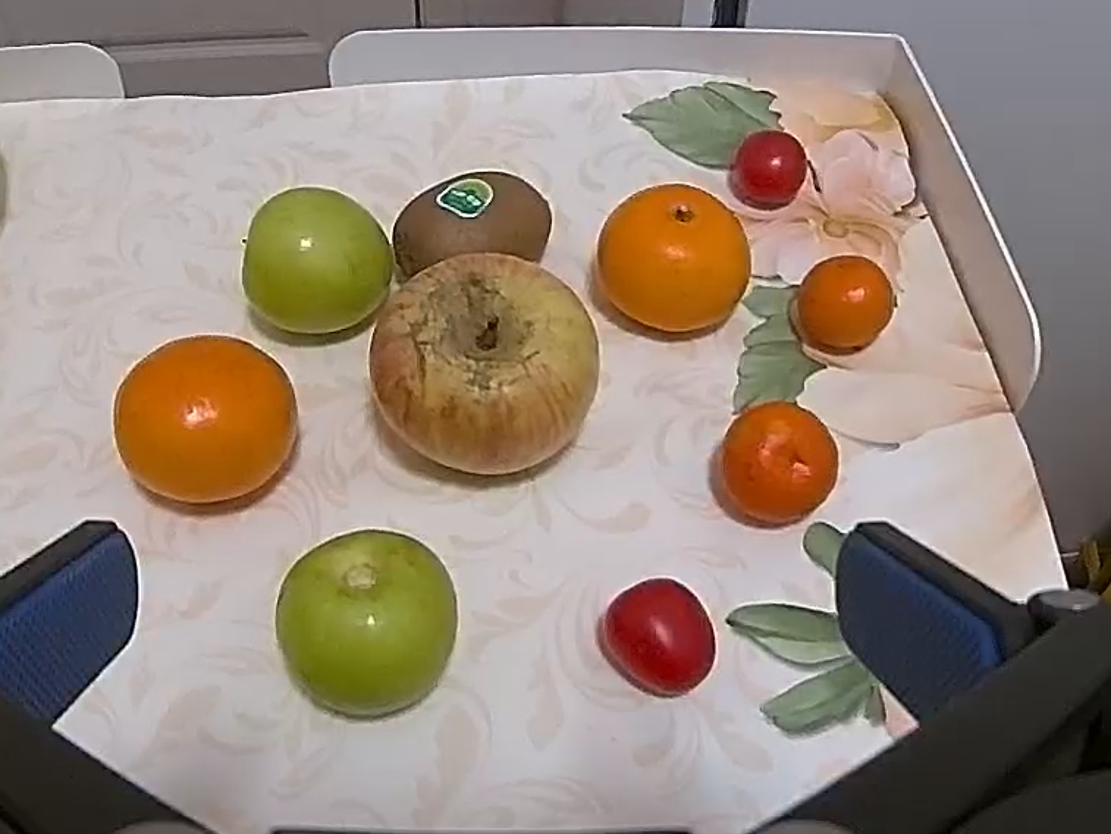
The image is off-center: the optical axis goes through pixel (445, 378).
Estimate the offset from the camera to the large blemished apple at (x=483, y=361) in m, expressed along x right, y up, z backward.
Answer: (0.002, -0.026, -0.336)
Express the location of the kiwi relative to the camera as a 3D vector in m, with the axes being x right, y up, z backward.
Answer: (0.003, 0.025, -0.412)
